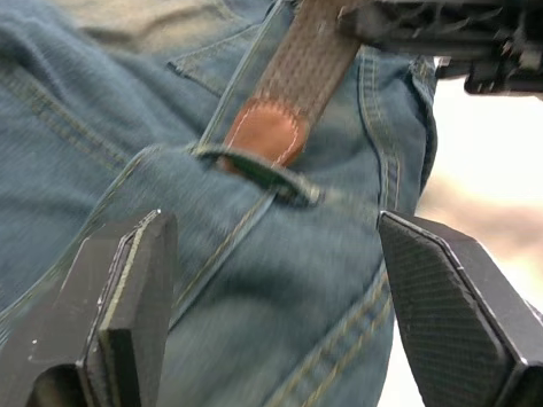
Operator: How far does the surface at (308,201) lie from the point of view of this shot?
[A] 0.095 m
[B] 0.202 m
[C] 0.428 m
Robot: [B] 0.202 m
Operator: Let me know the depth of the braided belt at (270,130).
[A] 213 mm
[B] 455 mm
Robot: [A] 213 mm
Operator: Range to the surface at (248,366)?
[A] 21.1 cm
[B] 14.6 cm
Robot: [B] 14.6 cm
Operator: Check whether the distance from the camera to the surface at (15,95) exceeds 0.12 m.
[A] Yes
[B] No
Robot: [A] Yes
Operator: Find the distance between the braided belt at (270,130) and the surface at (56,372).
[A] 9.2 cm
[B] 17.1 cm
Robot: [B] 17.1 cm
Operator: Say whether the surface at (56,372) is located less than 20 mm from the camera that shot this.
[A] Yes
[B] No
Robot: [B] No
